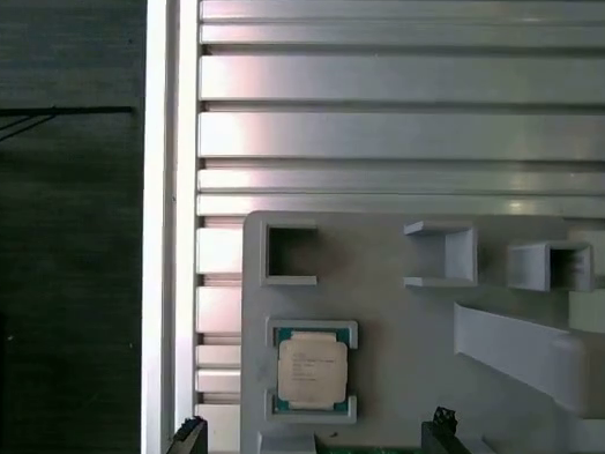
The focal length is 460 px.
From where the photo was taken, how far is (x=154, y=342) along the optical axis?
30.3 centimetres

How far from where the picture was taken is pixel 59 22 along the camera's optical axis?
1183 mm

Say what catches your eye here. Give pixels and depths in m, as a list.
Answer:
- cpu [311,367]: 0.283 m

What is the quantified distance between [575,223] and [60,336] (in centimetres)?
115.2

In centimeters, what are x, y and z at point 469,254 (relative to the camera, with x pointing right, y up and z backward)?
(9.7, -1.6, -27.0)

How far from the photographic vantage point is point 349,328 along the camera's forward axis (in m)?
0.289

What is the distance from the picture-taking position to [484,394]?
30.1 centimetres

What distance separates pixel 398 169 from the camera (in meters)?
0.318

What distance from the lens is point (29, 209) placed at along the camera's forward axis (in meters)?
1.137

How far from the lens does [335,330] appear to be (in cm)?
28.9

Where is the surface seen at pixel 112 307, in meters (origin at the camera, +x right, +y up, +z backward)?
(-0.475, -0.202, -1.116)

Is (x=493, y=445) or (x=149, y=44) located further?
(x=149, y=44)

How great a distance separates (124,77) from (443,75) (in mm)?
1052

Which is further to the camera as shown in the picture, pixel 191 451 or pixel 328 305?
pixel 328 305

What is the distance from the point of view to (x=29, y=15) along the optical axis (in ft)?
3.887

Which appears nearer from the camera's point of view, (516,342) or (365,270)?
(516,342)

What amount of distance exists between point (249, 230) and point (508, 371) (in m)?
0.173

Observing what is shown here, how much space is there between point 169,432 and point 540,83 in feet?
1.150
